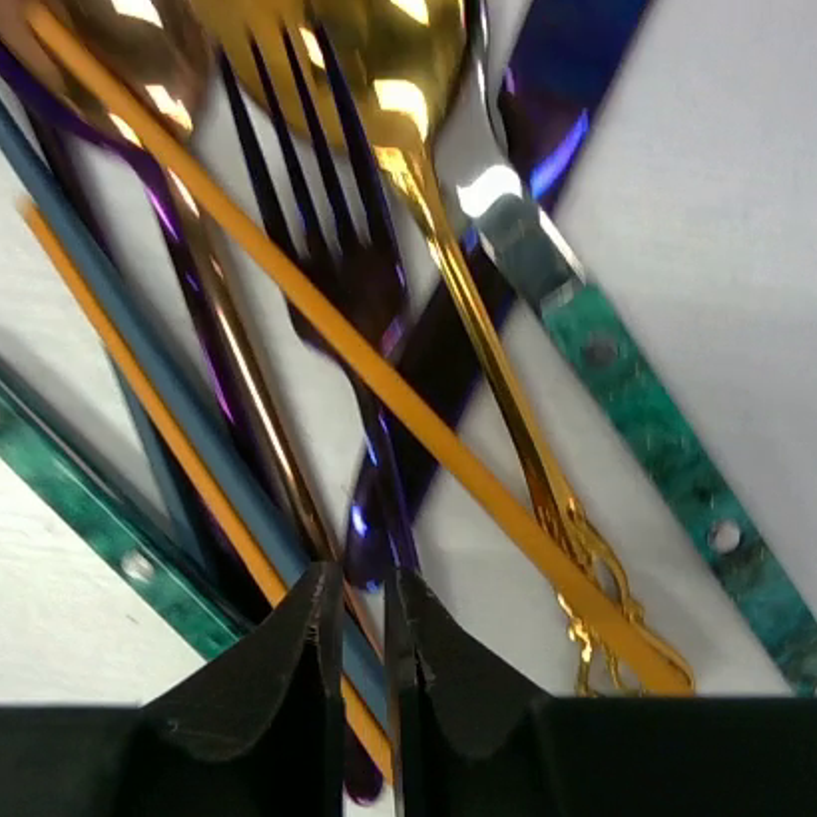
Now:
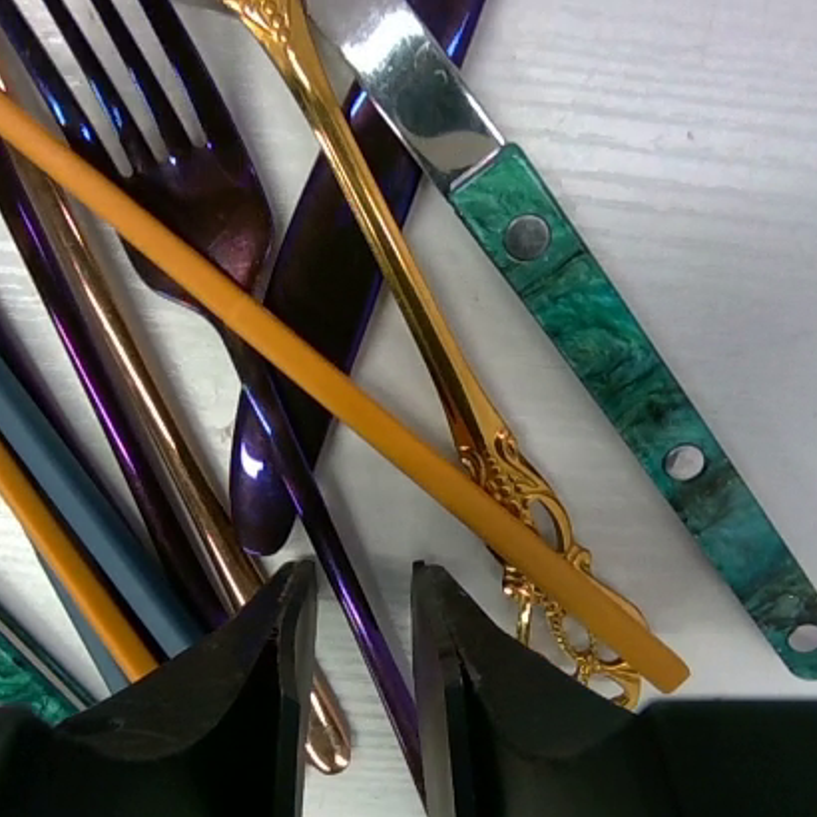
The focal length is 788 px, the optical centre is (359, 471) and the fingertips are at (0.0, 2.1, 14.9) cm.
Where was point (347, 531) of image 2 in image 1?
[438, 582]
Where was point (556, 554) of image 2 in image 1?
[614, 606]
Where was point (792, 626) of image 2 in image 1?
[816, 683]
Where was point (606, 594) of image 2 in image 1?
[651, 642]
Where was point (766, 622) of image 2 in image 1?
[794, 678]
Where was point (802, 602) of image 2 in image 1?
out of view
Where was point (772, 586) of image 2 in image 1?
[798, 647]
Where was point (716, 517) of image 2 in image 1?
[750, 584]
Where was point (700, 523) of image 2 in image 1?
[736, 588]
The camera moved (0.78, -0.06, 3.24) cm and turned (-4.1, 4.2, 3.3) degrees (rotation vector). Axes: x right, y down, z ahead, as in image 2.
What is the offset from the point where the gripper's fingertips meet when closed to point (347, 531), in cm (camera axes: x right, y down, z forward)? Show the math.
In image 1: (438, 582)
Lens distortion: small
Corrected for the turn = (438, 582) rotated by (4.1, -4.2, -3.3) degrees = (384, 522)
Shift in x = 384 - 347 = 37 px
Pixels from centre = 384 - 359 = 25 px
Depth = (focal length * move right - pixels from centre * move ahead) / shift = (788 * 0.78 - 25 * 3.24) / 37 = (614.64 - 81) / 37 = 533.64 / 37 = 14.4 cm
Right of the camera = (x - centre x) * depth / focal length = (347 - 359) * 14.4 / 788 = -0.2 cm
Down from the camera = (y - centre y) * depth / focal length = (531 - 471) * 14.4 / 788 = 1.1 cm
From the fingertips = (right, down, depth) - fingertips = (-0.2, 1.1, 14.4) - (0.0, 2.1, 14.9) = (-0.2, -1.0, -0.5) cm
If I closed now, would that point be between the fingertips? maybe
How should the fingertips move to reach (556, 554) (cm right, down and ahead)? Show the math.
In image 1: (614, 606)
Lens distortion: small
Corrected for the turn = (614, 606) rotated by (4.1, -4.2, -3.3) degrees = (555, 534)
Shift in y = 534 - 554 = -20 px
Pixels from centre = 534 - 471 = 63 px
Depth = (focal length * move down - pixels from centre * move ahead) / shift = (788 * (-0.06) - 63 * 3.24) / (-20) = (-47.28 - 204.12) / (-20) = -251.4 / (-20) = 12.6 cm
Right of the camera = (x - centre x) * depth / focal length = (556 - 359) * 12.6 / 788 = 3.1 cm
Down from the camera = (y - centre y) * depth / focal length = (554 - 471) * 12.6 / 788 = 1.3 cm
From the fingertips = (right, down, depth) - fingertips = (3.1, 1.3, 12.6) - (0.0, 2.1, 14.9) = (3.1, -0.8, -2.3) cm
If I closed now, would that point be between the fingertips? no
